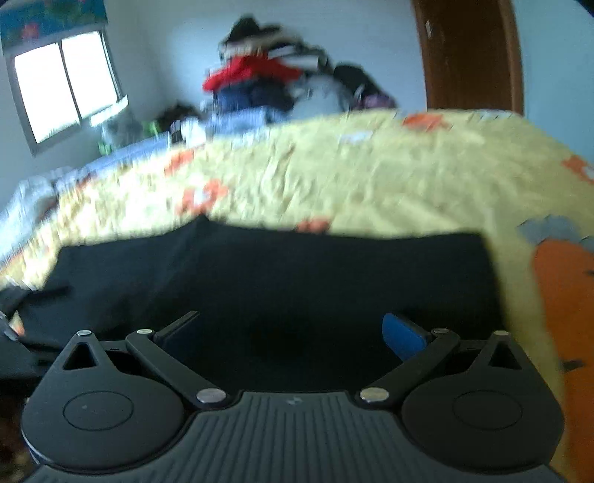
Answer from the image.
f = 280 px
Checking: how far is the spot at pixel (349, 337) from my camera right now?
0.15 m.
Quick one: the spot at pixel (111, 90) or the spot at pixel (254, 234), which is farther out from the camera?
The spot at pixel (111, 90) is further.
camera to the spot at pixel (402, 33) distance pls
Roughly 1.59 m from the viewpoint.
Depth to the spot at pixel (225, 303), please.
0.19 m, roughly.
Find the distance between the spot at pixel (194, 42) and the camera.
Its depth is about 2.02 m.
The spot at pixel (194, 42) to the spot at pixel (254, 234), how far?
~2.87 m
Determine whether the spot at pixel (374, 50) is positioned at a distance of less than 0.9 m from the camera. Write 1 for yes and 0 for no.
0
